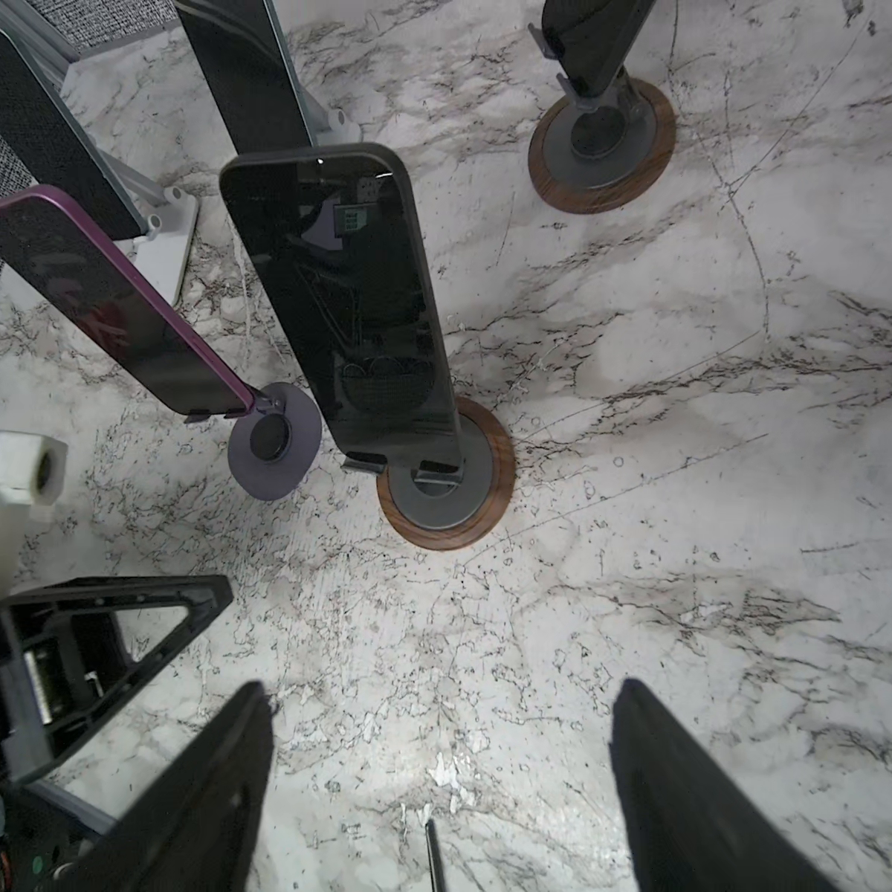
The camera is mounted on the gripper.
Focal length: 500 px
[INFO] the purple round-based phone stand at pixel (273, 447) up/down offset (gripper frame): Down by 4 in
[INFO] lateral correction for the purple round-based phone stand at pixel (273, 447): Left
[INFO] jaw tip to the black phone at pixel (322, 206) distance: 6 in
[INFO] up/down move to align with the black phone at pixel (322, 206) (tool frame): Up by 3 in
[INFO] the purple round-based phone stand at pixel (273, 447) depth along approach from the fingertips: 11 in
